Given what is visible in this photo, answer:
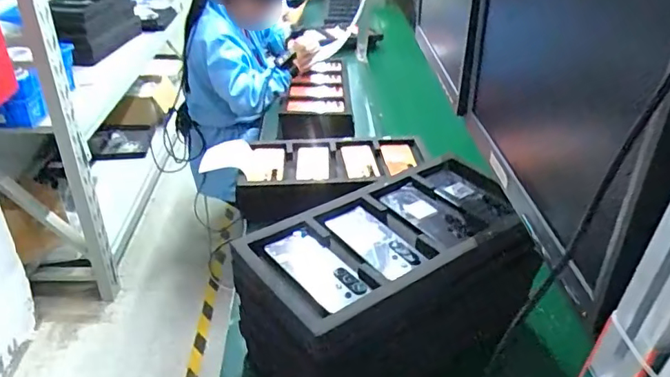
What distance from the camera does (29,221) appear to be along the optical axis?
166.8 centimetres

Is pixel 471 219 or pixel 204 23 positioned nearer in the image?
pixel 471 219

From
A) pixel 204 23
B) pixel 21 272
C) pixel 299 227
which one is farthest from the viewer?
pixel 21 272

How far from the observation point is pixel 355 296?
0.680m

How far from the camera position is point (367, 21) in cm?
240.4

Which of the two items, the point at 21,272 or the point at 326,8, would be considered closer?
the point at 21,272

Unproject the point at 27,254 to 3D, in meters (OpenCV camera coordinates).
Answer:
(-1.071, 0.230, 1.780)

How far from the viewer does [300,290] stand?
0.698 m

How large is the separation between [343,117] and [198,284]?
95.3 centimetres

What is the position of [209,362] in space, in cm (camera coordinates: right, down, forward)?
(-47.9, 66.6, 195.4)

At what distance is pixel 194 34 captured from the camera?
4.971 feet

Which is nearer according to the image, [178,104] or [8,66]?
[8,66]

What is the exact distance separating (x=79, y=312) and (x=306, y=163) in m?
1.078

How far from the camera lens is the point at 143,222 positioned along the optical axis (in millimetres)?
2207

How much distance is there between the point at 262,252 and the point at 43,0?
117.6cm

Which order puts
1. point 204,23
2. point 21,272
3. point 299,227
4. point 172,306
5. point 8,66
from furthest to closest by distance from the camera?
point 172,306, point 21,272, point 204,23, point 8,66, point 299,227

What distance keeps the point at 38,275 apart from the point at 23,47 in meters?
0.817

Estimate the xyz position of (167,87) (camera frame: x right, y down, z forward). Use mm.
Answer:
(-888, -537, 2712)

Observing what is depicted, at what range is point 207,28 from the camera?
1.504 metres

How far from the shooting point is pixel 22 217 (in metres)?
1.668

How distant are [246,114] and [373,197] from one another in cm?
86.4

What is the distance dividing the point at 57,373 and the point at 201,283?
0.585 m

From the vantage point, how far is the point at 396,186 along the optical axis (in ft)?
3.051
